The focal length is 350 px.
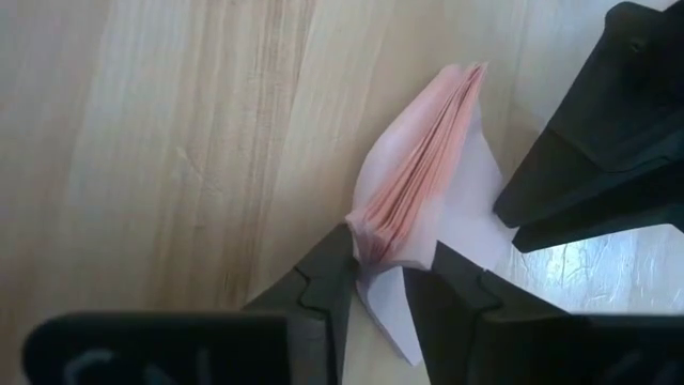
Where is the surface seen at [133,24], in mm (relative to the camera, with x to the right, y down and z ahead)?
(-50, -40, 82)

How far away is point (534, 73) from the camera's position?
0.150 metres

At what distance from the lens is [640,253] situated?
0.216 m

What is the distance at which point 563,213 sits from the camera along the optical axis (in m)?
0.132

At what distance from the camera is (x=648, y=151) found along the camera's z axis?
0.335ft

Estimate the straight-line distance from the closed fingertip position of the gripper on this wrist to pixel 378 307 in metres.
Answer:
0.027

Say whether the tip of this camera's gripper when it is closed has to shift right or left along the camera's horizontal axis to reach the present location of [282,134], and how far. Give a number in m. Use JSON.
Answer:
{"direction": "left", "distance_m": 0.028}

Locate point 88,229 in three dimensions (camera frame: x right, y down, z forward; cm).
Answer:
(-6.0, 0.9, 8.2)

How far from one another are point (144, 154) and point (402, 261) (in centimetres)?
7.3

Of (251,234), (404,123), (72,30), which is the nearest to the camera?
(72,30)

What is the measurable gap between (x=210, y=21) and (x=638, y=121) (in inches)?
5.01

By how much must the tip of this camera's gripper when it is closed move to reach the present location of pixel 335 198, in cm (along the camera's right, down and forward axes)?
(-1.3, -1.7, 0.6)

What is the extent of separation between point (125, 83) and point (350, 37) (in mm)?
65

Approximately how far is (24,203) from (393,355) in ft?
0.395

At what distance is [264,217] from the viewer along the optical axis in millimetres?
103

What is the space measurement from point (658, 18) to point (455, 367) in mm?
127

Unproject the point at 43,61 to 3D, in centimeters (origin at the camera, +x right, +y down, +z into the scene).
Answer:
(-6.5, -2.9, 7.5)

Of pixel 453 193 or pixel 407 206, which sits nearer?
pixel 407 206

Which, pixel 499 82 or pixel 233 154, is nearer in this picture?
pixel 233 154

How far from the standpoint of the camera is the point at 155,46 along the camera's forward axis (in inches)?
3.33

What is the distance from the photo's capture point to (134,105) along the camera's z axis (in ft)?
0.275

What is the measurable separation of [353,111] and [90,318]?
9.3 cm

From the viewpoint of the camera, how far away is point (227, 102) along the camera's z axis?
0.307ft

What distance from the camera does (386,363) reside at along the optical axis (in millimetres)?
128

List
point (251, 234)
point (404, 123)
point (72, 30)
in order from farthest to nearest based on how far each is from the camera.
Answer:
1. point (404, 123)
2. point (251, 234)
3. point (72, 30)

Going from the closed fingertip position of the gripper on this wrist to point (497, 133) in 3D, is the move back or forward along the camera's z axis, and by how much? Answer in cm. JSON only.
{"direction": "forward", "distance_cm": 3.7}

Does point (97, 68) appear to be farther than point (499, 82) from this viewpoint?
No
